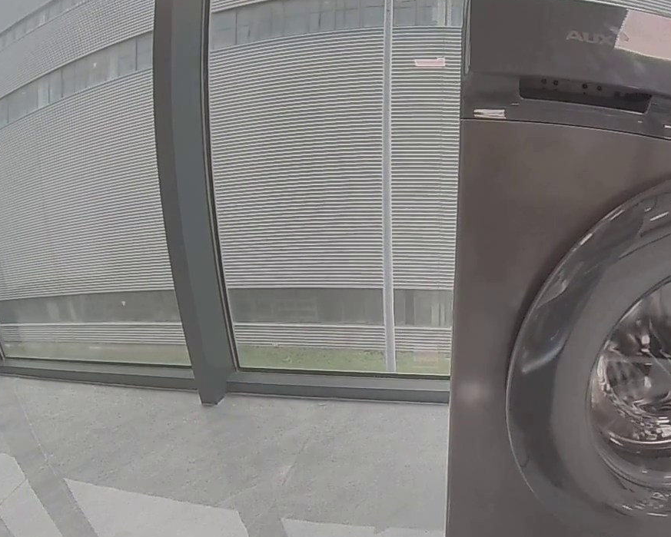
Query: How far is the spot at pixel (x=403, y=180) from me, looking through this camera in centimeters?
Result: 112.1cm
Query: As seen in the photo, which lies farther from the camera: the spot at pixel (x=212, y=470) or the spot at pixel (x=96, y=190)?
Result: the spot at pixel (x=96, y=190)
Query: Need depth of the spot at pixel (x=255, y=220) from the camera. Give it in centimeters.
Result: 128.3cm
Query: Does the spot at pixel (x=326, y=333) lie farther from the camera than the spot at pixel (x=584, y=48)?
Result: yes
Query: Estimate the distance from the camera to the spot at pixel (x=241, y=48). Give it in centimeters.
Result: 118.3cm
